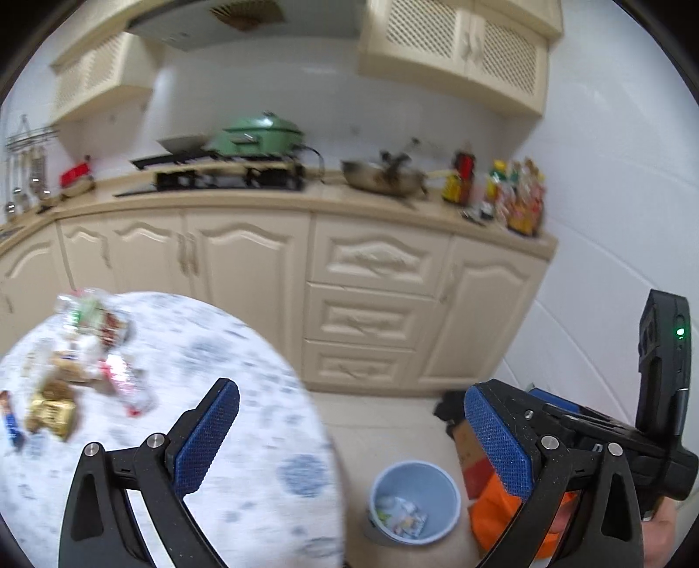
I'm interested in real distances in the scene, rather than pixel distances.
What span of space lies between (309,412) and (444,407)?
3.491 ft

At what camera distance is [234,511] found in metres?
0.156

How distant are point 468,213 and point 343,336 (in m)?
0.624

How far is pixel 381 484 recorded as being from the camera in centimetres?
64.8

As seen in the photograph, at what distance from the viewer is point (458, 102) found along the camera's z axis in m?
1.009

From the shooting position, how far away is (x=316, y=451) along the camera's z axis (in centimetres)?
21.8

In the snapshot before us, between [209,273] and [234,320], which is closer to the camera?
[234,320]

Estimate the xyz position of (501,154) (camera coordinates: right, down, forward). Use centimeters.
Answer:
(74.5, -75.3, 112.6)

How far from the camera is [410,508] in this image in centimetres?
71.3

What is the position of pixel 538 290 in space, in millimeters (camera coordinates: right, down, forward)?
(694, -45, 885)

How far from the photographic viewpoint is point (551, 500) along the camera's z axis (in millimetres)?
42

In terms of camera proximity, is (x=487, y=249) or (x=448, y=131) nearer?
(x=487, y=249)

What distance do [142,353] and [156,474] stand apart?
30.8cm

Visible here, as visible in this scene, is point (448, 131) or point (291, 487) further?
point (448, 131)

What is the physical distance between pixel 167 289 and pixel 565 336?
1.384 m

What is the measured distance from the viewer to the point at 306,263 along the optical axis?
82.4cm

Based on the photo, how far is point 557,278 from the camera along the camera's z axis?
78.7 centimetres
